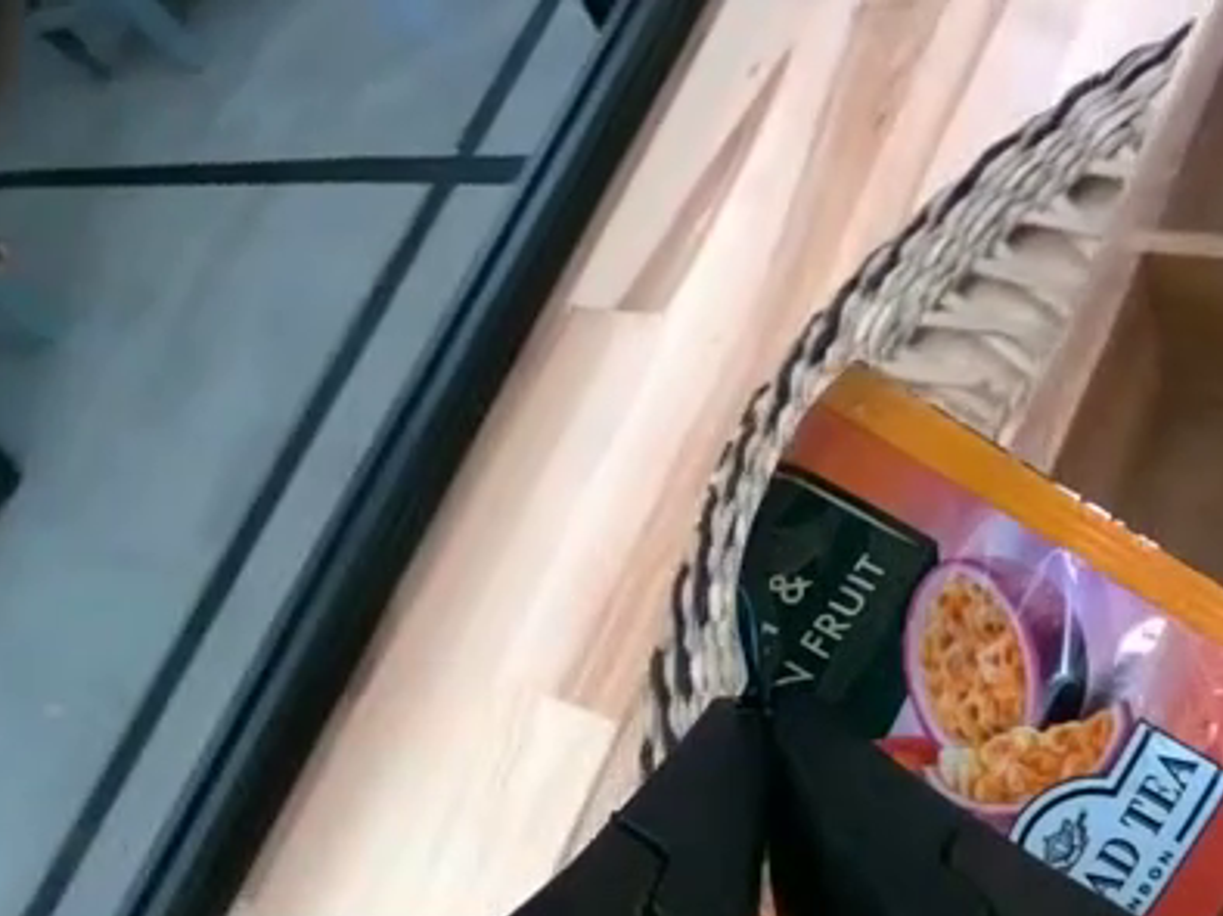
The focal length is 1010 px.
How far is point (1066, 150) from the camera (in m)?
0.249
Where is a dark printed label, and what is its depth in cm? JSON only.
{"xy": [839, 560], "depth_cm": 10.6}
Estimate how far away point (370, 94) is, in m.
2.207
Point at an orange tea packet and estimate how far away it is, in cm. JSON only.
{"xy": [1081, 687], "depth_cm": 10.6}
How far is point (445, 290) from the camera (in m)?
1.777
